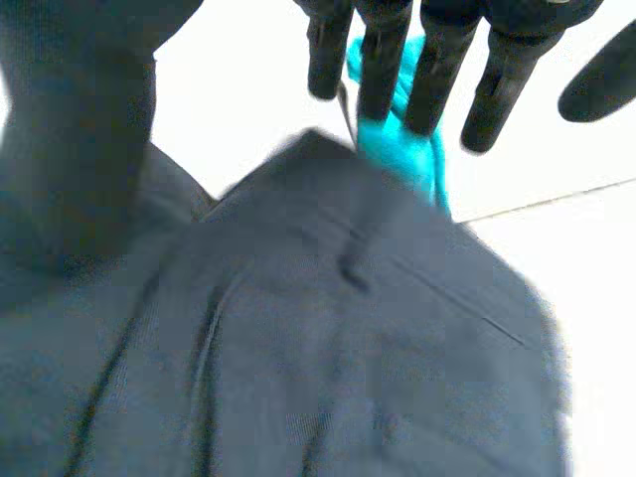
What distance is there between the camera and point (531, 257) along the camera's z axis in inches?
30.46

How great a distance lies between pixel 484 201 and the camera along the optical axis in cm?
85.3

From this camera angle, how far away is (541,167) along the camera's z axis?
0.777 m

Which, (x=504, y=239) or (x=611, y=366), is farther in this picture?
(x=504, y=239)

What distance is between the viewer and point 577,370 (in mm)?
618

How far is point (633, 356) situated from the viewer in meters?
0.594

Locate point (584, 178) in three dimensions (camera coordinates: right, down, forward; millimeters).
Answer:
(545, -115, 782)

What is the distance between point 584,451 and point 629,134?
0.553m

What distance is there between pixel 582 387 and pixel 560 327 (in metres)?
0.102

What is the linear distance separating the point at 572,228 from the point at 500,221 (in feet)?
0.456

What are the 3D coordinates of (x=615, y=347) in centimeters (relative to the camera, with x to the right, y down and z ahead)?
(47.5, 17.7, 61.2)

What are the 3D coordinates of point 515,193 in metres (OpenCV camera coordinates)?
(0.426, -0.089, 0.828)

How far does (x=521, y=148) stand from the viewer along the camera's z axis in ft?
2.472

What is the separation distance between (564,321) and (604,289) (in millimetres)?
89

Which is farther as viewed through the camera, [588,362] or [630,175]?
[630,175]

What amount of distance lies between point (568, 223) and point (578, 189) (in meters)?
0.080

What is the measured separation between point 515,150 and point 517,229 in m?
0.173

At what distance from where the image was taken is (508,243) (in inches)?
32.23

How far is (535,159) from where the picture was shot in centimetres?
76.6

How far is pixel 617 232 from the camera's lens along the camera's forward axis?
0.721m
